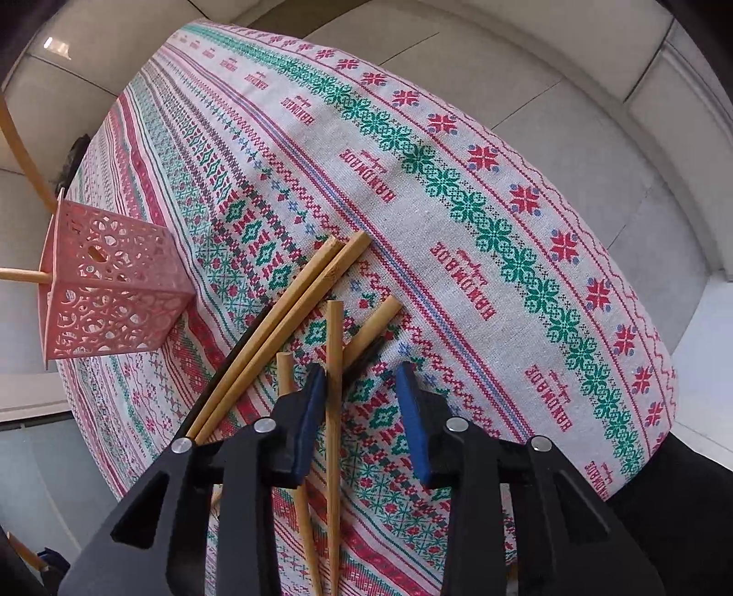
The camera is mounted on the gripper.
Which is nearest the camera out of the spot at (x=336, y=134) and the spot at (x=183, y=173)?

The spot at (x=336, y=134).

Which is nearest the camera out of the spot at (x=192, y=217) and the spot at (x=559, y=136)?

The spot at (x=192, y=217).

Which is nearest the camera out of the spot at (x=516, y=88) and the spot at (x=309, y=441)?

The spot at (x=309, y=441).

